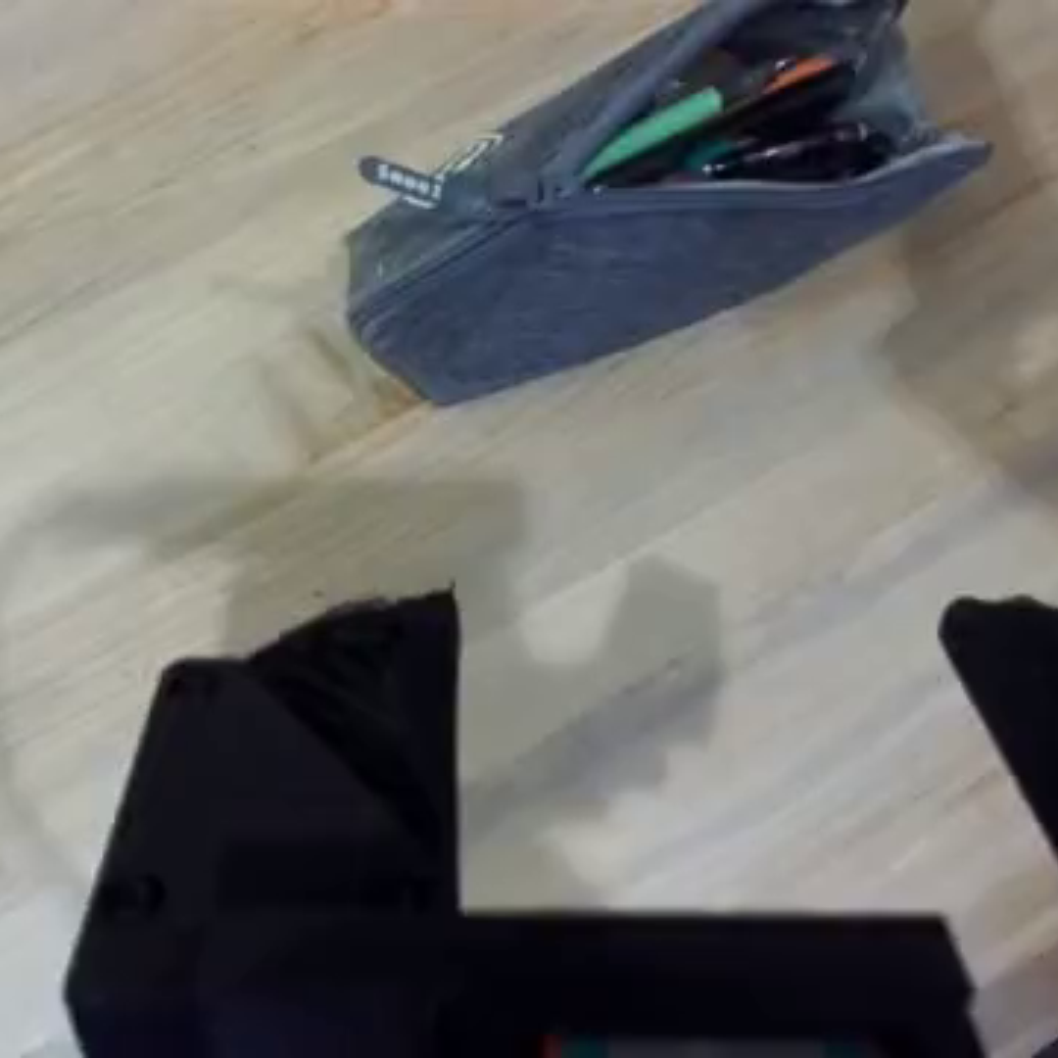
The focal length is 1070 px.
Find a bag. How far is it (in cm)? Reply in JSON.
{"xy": [530, 268], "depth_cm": 35.3}
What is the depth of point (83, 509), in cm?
39.5
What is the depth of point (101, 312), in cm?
39.9
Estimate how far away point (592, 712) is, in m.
0.42
